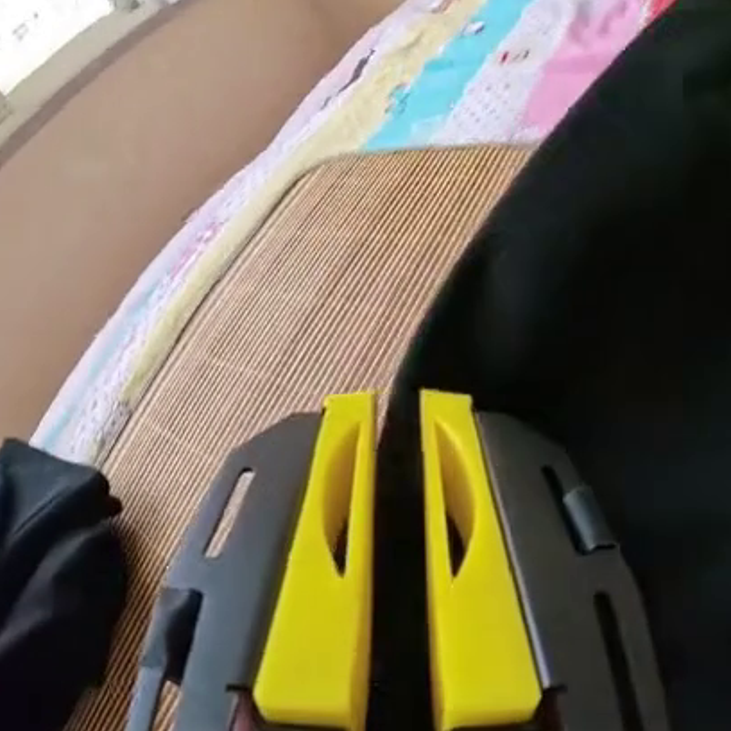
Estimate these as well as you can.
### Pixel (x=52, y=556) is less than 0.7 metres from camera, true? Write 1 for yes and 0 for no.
1

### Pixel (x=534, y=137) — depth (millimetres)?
425

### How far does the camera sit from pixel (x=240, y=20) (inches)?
39

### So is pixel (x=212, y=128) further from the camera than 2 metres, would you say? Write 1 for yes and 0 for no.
0

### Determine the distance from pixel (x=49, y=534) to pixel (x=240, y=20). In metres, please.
1.14

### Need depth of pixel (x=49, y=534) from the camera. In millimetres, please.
306

